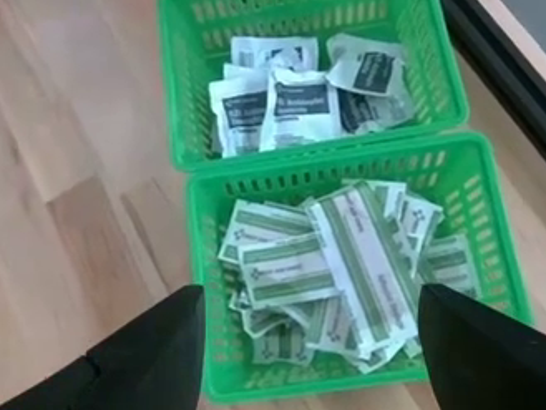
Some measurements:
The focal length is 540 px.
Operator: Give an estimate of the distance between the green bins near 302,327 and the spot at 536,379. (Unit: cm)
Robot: 22.8cm.
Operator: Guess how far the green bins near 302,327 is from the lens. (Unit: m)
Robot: 0.290m.
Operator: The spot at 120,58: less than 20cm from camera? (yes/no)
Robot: No.
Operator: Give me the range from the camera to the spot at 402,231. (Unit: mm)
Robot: 260mm.
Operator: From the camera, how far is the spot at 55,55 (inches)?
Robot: 14.4in.
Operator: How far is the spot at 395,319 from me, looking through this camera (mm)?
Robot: 246mm.
